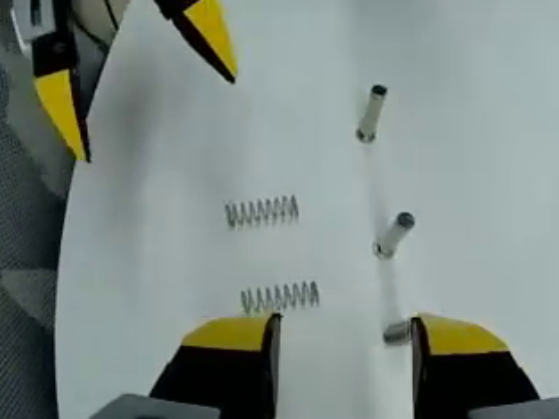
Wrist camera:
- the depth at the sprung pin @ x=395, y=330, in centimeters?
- Roughly 23.9 cm from the viewpoint.
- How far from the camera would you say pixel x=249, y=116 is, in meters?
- It's roughly 0.315 m from the lens.
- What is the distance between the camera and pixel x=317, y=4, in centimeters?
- 37.3 cm, roughly.
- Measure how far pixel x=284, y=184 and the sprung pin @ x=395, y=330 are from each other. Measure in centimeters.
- 13.6 cm or so.
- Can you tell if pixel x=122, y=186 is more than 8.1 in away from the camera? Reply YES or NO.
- YES
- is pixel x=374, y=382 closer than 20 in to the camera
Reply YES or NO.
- YES
